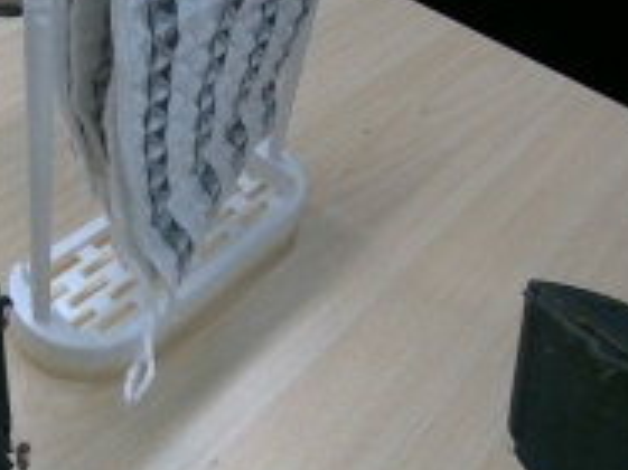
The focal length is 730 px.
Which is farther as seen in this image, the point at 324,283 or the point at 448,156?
the point at 448,156

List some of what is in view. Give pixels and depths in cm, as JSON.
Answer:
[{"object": "white rack", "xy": [72, 313], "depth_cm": 29.6}, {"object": "cloth", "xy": [216, 21], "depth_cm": 22.8}]

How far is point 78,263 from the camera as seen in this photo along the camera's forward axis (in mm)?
317

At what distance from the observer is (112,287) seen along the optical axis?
312mm

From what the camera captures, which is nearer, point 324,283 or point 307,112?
point 324,283

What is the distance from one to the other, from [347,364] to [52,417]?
131 millimetres

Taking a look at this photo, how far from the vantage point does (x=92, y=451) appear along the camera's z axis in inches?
10.53

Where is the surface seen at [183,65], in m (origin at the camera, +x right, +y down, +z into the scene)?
(-0.040, -0.052, 0.222)

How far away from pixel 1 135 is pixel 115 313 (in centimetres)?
14.4

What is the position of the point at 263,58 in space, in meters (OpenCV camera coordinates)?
(-0.020, -0.067, 0.283)

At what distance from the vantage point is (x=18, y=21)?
45.9 cm

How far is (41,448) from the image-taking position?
263 mm

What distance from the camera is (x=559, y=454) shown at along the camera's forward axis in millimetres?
90

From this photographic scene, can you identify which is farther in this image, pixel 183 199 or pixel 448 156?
pixel 448 156

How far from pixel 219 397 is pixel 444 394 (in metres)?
0.10

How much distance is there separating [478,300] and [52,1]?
26.4 centimetres

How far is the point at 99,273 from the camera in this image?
31.4cm

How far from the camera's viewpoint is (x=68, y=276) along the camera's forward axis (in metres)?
0.31
